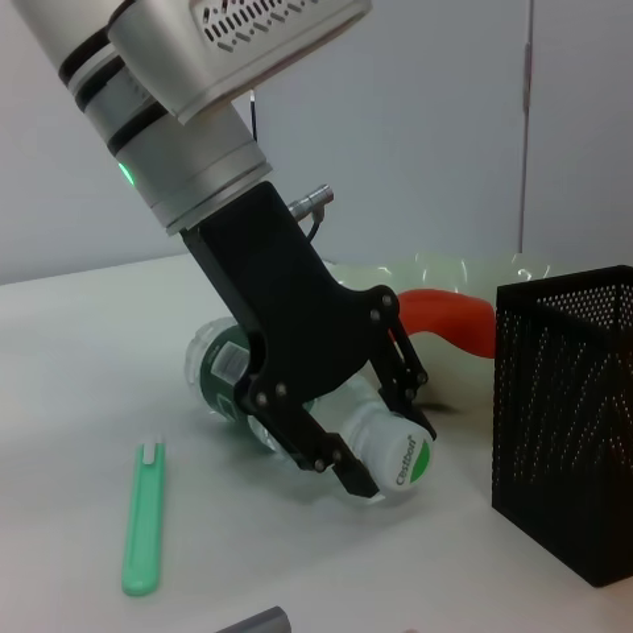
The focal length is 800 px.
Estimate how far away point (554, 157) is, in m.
0.586
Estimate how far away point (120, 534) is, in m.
0.376
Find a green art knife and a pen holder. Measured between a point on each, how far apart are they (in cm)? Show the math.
Green art knife: pixel (143, 516), depth ≈ 37.6 cm
Pen holder: pixel (594, 397), depth ≈ 30.7 cm
Offset across the image ≈ 19.6 cm
Depth offset = 37.6 − 30.7 = 6.9 cm
Straight-line distance = √(offset across the image² + depth offset²) = √(19.6² + 6.9²) = 20.8 cm
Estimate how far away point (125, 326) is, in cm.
67.6
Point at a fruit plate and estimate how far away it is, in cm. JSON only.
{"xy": [468, 268], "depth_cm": 61.7}
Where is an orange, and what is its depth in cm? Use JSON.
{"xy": [449, 318], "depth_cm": 46.9}
